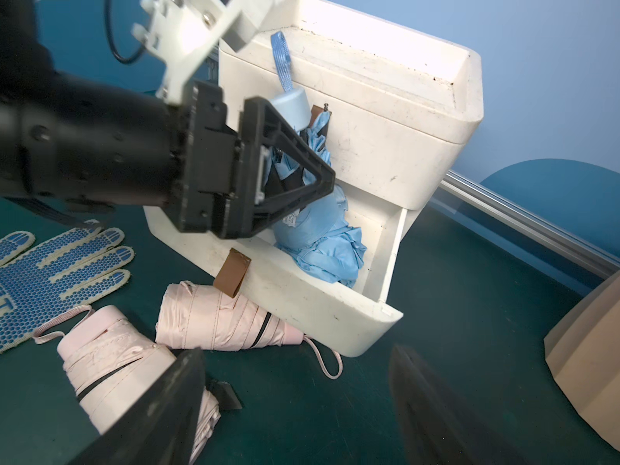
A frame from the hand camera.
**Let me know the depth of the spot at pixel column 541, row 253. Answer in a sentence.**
Judging by eye, the spot at pixel column 541, row 253 is 53.8 centimeters from the camera.

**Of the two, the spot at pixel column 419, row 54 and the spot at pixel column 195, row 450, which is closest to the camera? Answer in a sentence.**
Of the two, the spot at pixel column 419, row 54 and the spot at pixel column 195, row 450, the one nearest the camera is the spot at pixel column 195, row 450.

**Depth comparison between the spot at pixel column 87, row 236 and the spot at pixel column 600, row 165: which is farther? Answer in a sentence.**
Ranking the spot at pixel column 87, row 236 and the spot at pixel column 600, row 165 by depth, the farther comes out as the spot at pixel column 600, row 165.

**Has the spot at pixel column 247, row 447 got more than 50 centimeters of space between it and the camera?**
no

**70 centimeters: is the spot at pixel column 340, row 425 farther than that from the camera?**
no

